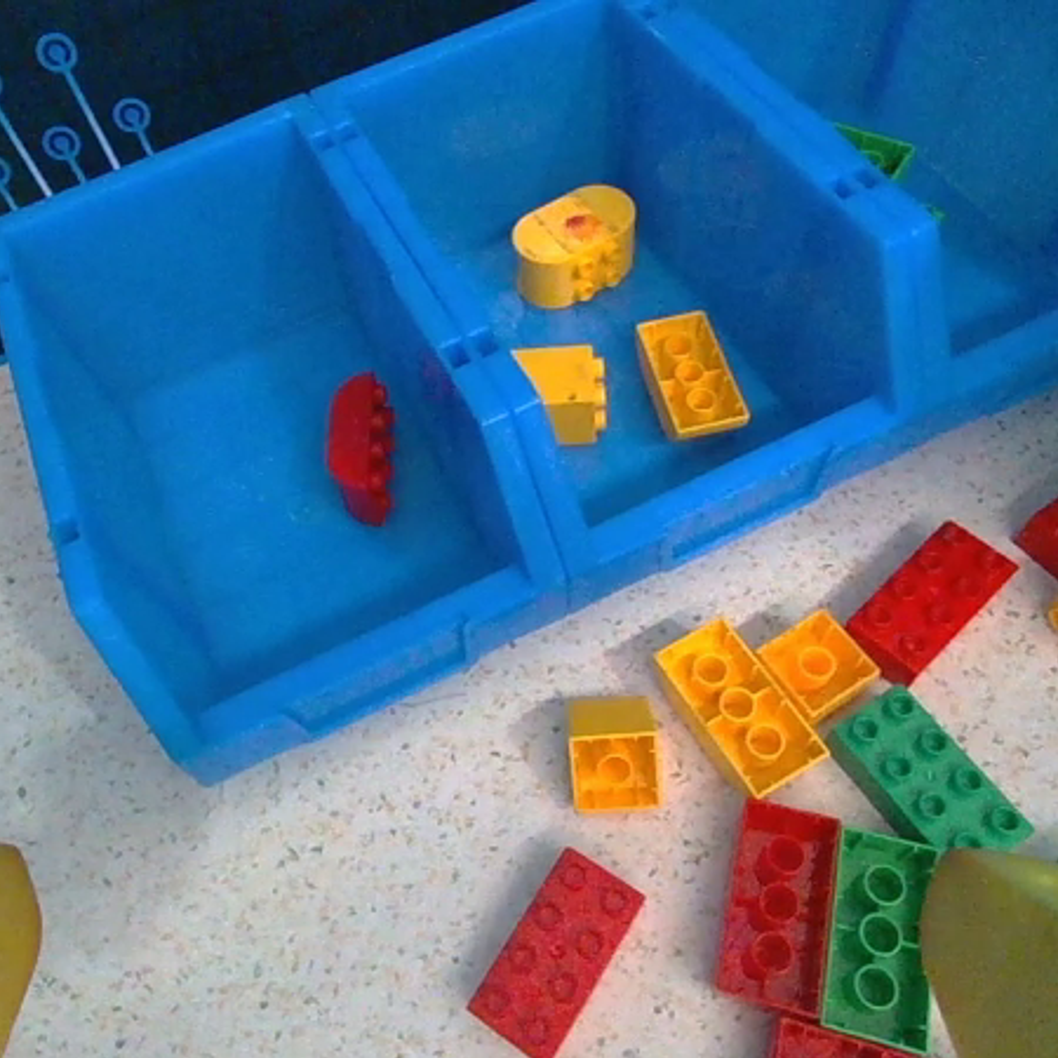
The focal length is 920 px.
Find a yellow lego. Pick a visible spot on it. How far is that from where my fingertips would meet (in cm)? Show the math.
Where the fingertips would meet: pixel (473, 899), depth: about 9.3 cm
Yellow lego: pixel (739, 715), depth: about 34.1 cm
Ahead = object depth - fingertip depth = 34.1 - 9.3 = 24.8 cm
Right of the fingertips: about 10.3 cm
Down from the fingertips: about 2.3 cm
Straight-line distance = sqrt(ahead^2 + right^2 + down^2) = sqrt(24.8^2 + 10.3^2 + 2.3^2) = 27.0 cm
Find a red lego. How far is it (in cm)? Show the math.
Position in the image: (532, 998)
Edge pixels: (508, 1037), (608, 872)
Apparent size = sqrt((608 - 508)^2 + (1037 - 872)^2) = 193 px
True size: about 6.2 cm
Depth = focal length * true size / apparent size = 920 * 6.2 / 193 = 29.6 cm
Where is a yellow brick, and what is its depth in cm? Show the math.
Position in the image: (610, 730)
Edge pixels: (611, 699), (618, 809)
Apparent size = sqrt((618 - 611)^2 + (809 - 699)^2) = 110 px
True size: about 4.0 cm
Depth = focal length * true size / apparent size = 920 * 4.0 / 110 = 33.5 cm
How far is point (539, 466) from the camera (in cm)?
30.8
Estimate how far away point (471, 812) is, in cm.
34.9
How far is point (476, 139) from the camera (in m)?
0.433
